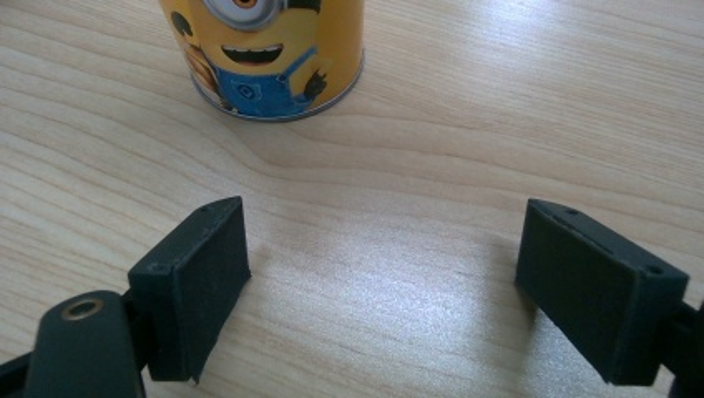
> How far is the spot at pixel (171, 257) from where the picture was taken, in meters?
Roughly 0.062 m.
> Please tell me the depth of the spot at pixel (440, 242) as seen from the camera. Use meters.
0.109 m or so.
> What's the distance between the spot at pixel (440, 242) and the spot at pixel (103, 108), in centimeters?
Best guess: 13.0 cm.
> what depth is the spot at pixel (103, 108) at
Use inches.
Roughly 5.2 in from the viewpoint.
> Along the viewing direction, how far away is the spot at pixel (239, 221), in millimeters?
Somewhere near 85 mm.
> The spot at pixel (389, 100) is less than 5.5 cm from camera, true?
No.
